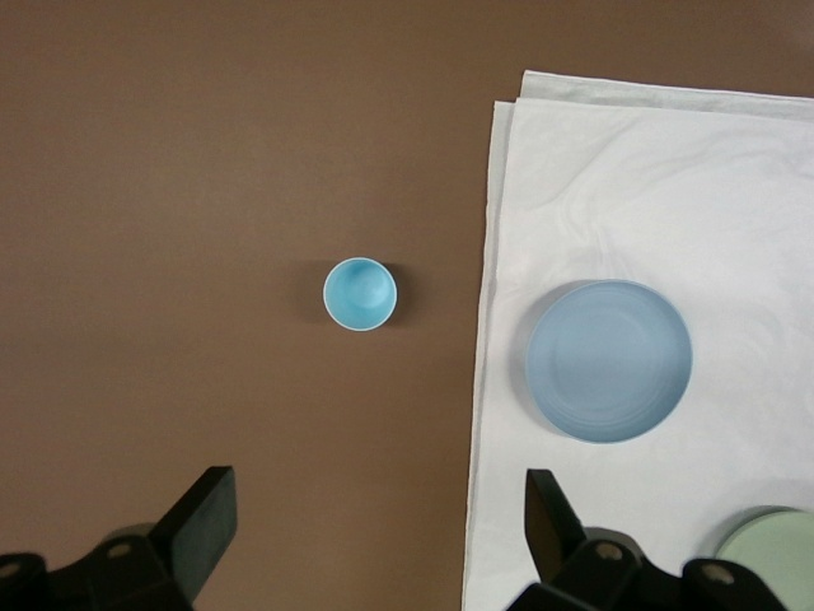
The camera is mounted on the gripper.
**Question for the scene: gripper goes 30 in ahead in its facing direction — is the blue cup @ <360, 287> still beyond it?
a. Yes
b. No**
b

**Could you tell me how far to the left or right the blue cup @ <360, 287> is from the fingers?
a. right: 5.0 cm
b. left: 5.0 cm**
b

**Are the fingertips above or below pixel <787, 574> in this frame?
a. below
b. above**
b

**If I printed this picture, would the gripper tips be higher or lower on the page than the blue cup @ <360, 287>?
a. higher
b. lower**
b

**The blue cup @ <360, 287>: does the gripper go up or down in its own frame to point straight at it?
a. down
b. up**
b

